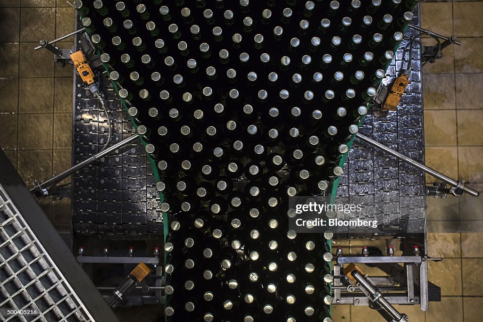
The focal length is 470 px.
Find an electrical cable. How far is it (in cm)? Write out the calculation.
Location: (108, 120)
Edge pixels: (98, 92), (108, 144)
Apparent size = √((108 - 98)² + (144 - 92)²) = 53 px
True size ≈ 17.8 cm
Depth = focal length × true size / apparent size = 470 × 17.8 / 53 = 157.8 cm
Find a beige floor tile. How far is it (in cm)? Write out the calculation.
Location: (440, 127)
Edge pixels: (438, 110), (442, 145)
Apparent size = √((442 - 438)² + (145 - 110)²) = 35 px
True size ≈ 14.1 cm
Depth = focal length × true size / apparent size = 470 × 14.1 / 35 = 189.3 cm
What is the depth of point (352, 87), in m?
1.197
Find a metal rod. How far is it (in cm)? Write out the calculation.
Location: (419, 165)
Edge pixels: (355, 134), (479, 194)
Apparent size = √((479 - 355)² + (194 - 134)²) = 138 px
True size ≈ 43.7 cm
Depth = focal length × true size / apparent size = 470 × 43.7 / 138 = 148.8 cm
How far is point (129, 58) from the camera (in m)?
1.171
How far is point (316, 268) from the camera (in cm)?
121.9
